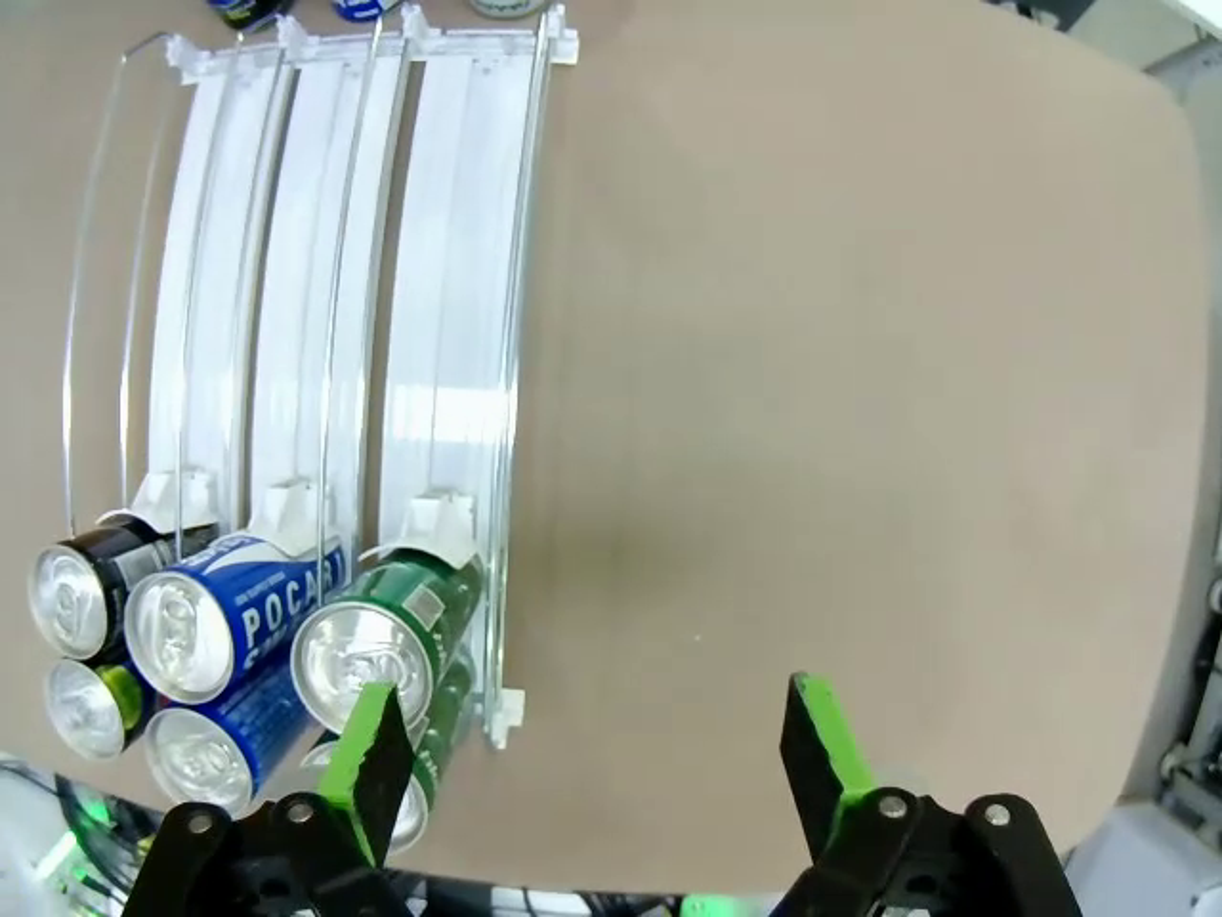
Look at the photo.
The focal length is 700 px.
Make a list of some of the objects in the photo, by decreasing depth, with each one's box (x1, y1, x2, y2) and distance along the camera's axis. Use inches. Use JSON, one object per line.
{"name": "green can", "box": [294, 651, 474, 852], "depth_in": 10.7}
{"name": "green can", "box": [44, 653, 157, 760], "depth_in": 9.3}
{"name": "black can", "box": [27, 514, 218, 659], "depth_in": 9.1}
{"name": "green can", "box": [292, 548, 485, 734], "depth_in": 8.8}
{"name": "blue can", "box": [145, 653, 307, 816], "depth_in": 8.7}
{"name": "blue can", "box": [124, 533, 349, 703], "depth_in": 8.5}

